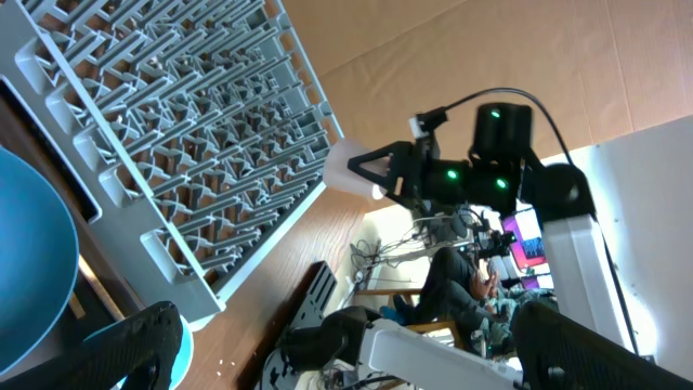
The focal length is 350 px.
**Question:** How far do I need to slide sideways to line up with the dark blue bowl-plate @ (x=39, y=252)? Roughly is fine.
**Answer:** 277 millimeters to the left

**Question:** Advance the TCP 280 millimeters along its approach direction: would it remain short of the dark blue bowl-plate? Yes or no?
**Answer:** No

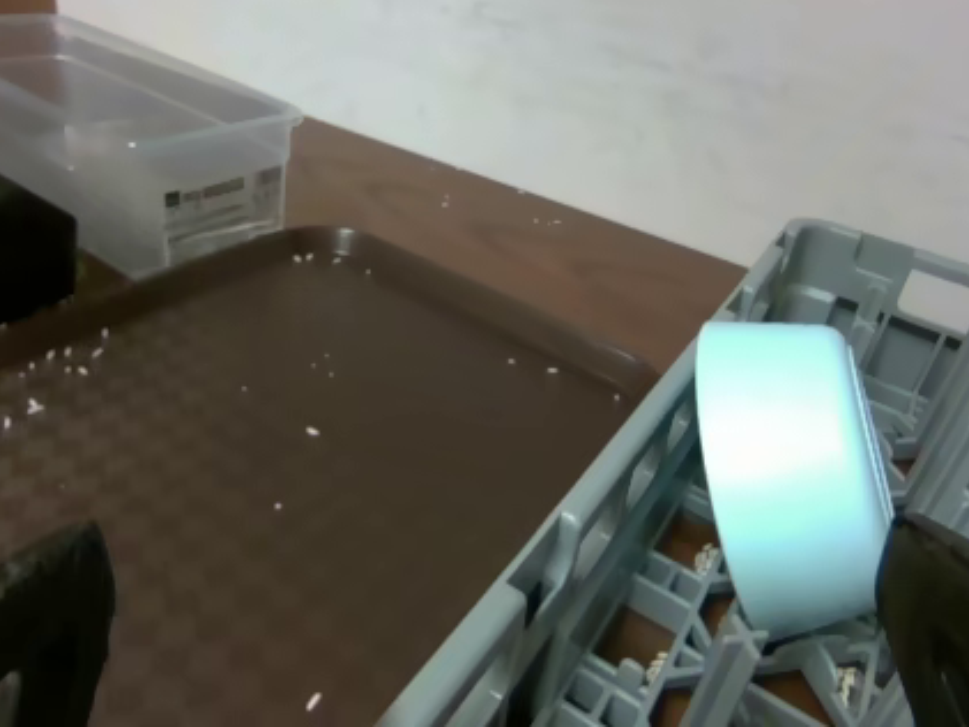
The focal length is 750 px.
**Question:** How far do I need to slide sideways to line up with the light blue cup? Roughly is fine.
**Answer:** 89 millimeters to the right

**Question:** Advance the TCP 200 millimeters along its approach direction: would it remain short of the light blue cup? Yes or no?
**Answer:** No

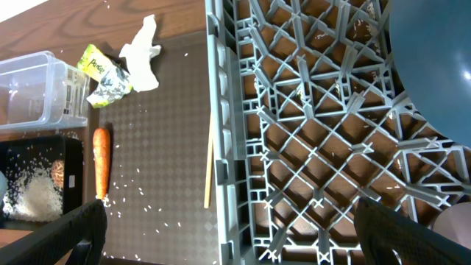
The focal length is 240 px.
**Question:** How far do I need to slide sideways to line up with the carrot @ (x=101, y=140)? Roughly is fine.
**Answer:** 249 millimeters to the left

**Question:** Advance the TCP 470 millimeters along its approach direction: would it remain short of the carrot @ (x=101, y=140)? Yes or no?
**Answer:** No

